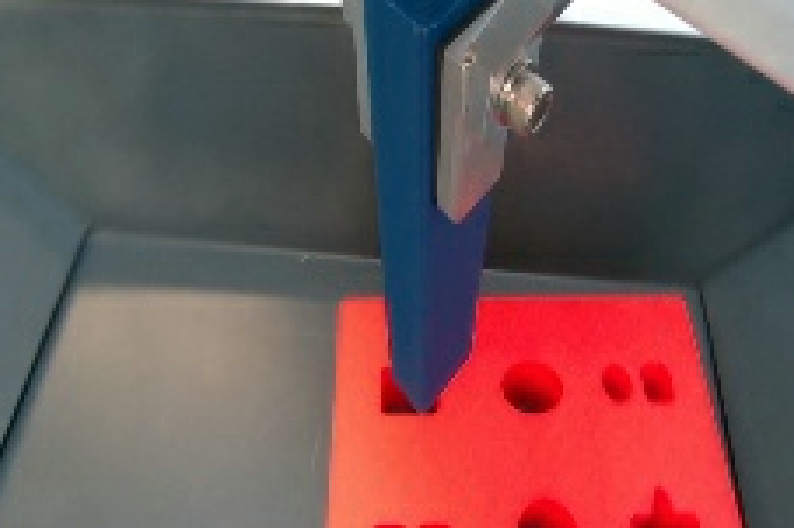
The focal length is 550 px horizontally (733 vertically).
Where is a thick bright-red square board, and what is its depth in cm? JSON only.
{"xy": [571, 421], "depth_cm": 32.7}
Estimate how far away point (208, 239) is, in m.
0.441
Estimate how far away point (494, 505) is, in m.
0.307
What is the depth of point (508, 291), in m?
0.426
